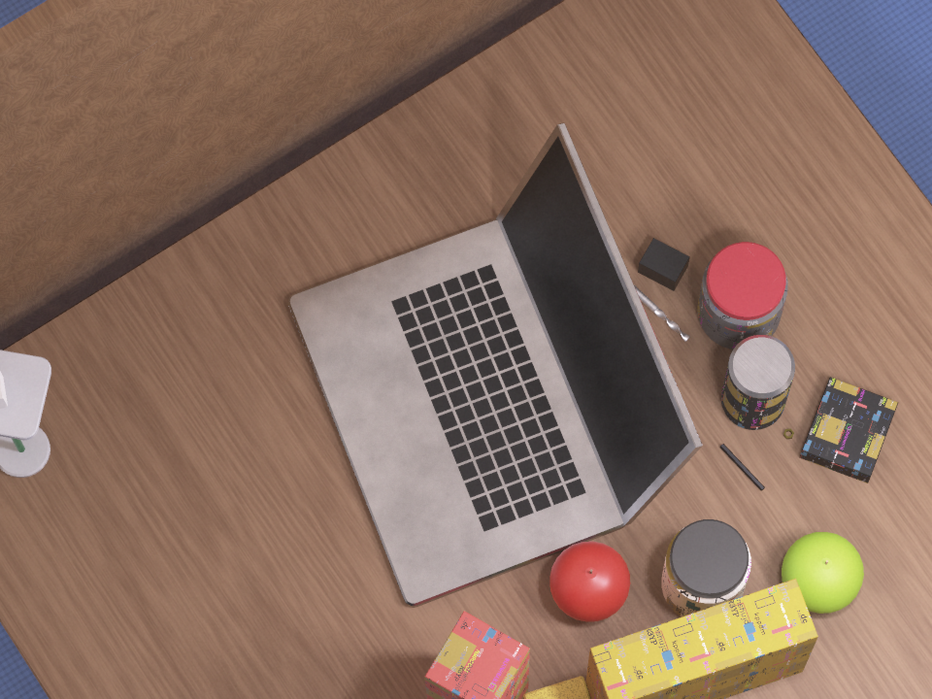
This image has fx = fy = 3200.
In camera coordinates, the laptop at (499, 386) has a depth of 3.3 m.
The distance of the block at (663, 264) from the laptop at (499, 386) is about 0.2 m.
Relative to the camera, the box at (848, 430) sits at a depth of 3.2 m.
